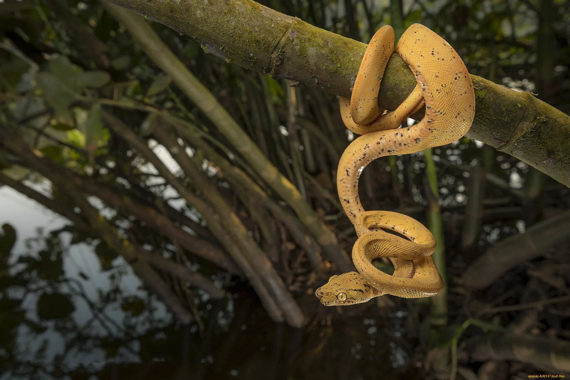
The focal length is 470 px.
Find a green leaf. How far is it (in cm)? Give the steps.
Pixel: (56, 96)
Edge pixels: (43, 72), (72, 124)
Size in pixels = √((72 - 43)² + (124 - 72)²) = 60 px
Real size ≈ 14.0 cm
Depth = focal length × real size / size in pixels = 470 × 14.0 / 60 = 109.7 cm
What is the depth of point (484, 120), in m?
0.561
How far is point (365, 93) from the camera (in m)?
0.548
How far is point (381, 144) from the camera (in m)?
0.588
